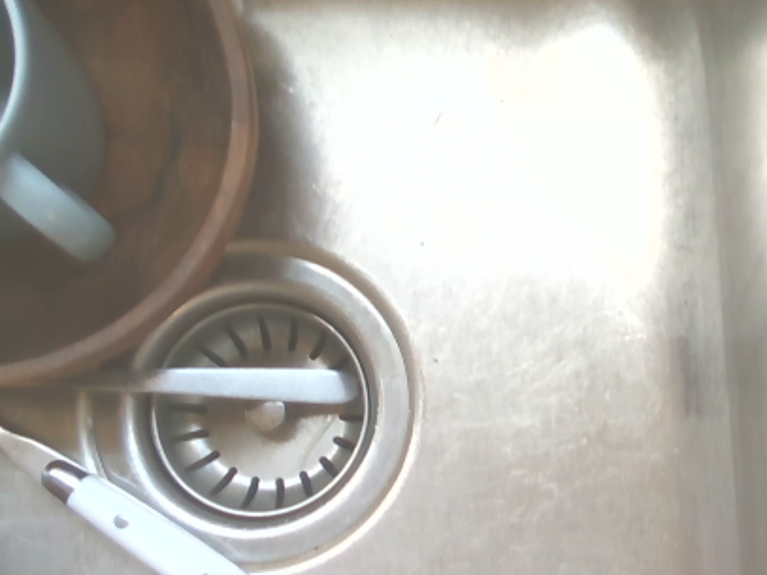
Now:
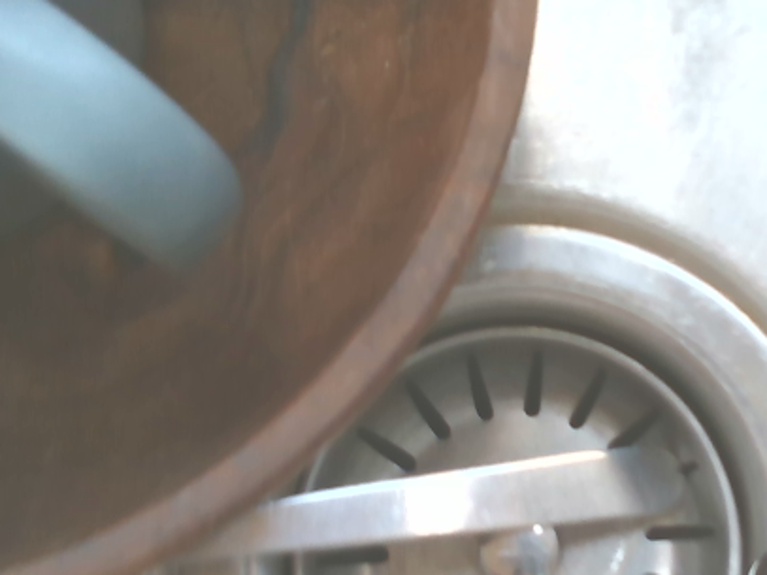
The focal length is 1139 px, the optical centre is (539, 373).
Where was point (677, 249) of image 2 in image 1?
[348, 274]
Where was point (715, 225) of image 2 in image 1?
[367, 265]
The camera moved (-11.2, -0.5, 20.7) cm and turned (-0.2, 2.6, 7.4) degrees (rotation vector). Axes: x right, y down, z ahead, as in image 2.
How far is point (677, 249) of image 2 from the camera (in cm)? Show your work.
Same point in image 1: (348, 274)
Lens distortion: small
With the camera's turn undone = (348, 274) rotated by (0.2, -2.6, -7.4) degrees = (283, 298)
Shift in x = 283 - 677 = -394 px
Pixels from centre = 283 - 539 = -256 px
Depth = (focal length · move right - pixels from centre · move ahead) / shift = (1139 · (-11.2) - (-256) · 20.7) / (-394) = (-12756.8 - (-5299.2)) / (-394) = -7457.6 / (-394) = 18.9 cm
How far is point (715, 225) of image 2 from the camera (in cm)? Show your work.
Same point in image 1: (367, 265)
Lens distortion: small
With the camera's turn undone = (367, 265) rotated by (0.2, -2.6, -7.4) degrees = (301, 287)
Shift in x = 301 - 715 = -414 px
Pixels from centre = 301 - 539 = -238 px
Depth = (focal length · move right - pixels from centre · move ahead) / shift = (1139 · (-11.2) - (-238) · 20.7) / (-414) = (-12756.8 - (-4926.6)) / (-414) = -7830.2 / (-414) = 18.9 cm
